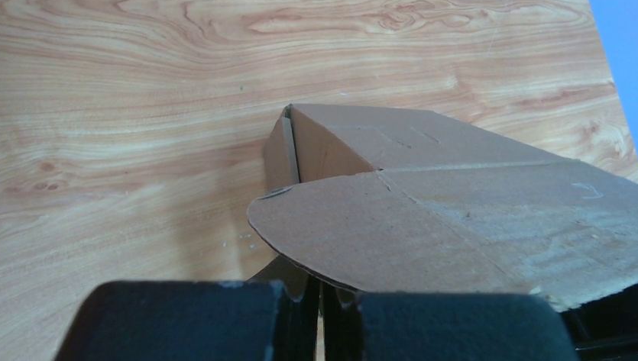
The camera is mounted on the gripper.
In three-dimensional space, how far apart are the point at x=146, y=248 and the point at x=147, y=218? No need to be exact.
Straight line: 0.02 metres.
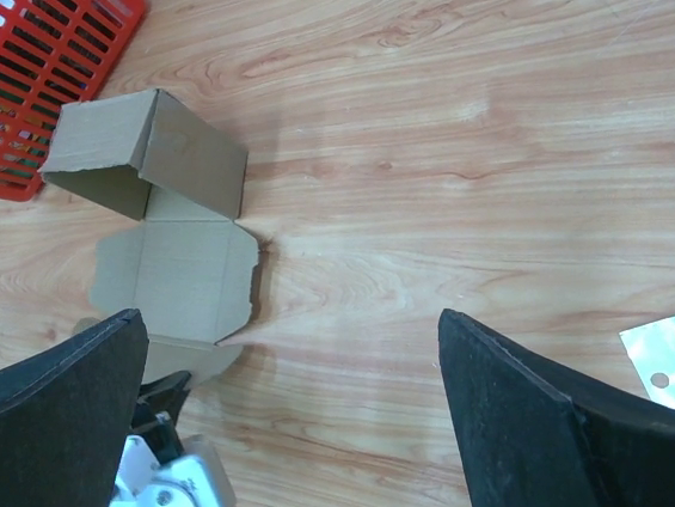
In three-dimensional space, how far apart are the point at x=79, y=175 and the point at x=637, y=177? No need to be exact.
Straight line: 0.38 metres.
